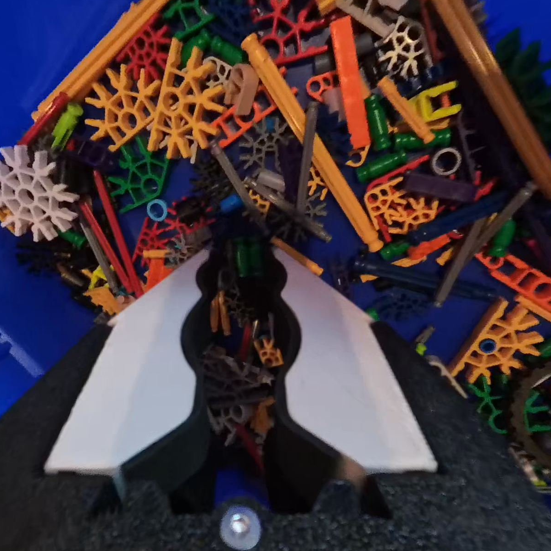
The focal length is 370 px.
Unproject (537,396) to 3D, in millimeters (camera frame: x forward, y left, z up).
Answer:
(160, -107, -50)

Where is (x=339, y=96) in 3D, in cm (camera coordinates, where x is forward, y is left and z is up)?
(13.0, -2.1, 6.0)

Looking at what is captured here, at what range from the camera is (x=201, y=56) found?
132 mm

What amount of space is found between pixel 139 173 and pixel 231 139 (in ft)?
0.138

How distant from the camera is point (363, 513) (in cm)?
6.4

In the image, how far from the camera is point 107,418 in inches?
2.65

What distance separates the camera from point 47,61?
0.129 meters

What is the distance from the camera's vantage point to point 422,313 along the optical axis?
161 mm

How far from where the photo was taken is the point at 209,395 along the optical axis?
0.175 m

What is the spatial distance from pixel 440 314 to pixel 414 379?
91 millimetres

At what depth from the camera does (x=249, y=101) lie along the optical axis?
0.132 meters

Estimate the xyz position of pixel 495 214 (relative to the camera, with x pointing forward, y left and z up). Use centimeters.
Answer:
(13.8, -7.7, 2.1)

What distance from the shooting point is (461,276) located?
0.510ft

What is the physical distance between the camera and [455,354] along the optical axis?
167mm

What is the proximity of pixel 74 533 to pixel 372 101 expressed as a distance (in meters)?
0.138
